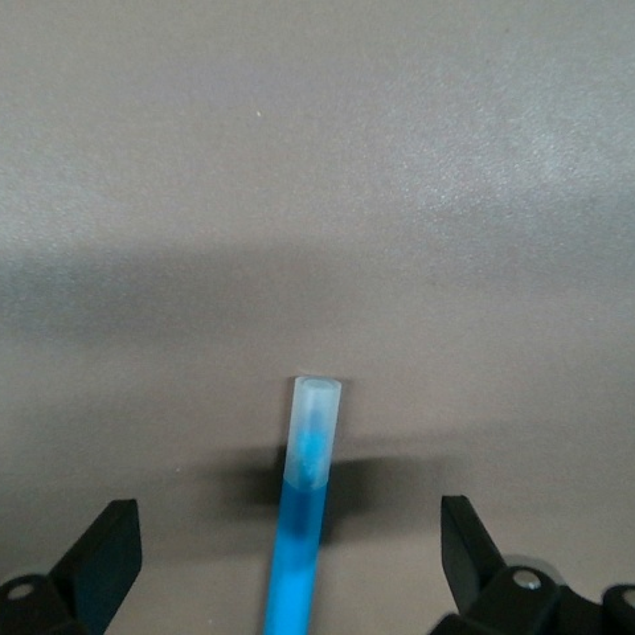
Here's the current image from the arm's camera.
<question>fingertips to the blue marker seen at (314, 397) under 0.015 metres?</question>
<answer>Nope</answer>
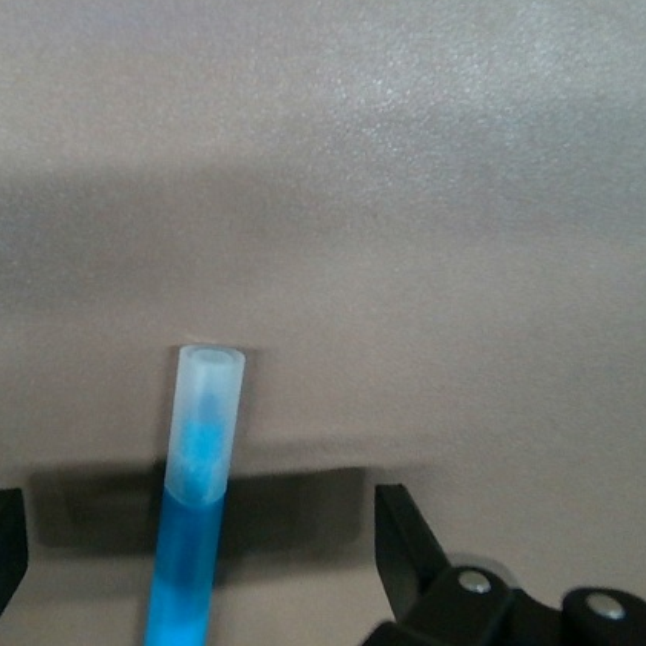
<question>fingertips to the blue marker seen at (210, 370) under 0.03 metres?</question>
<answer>Nope</answer>
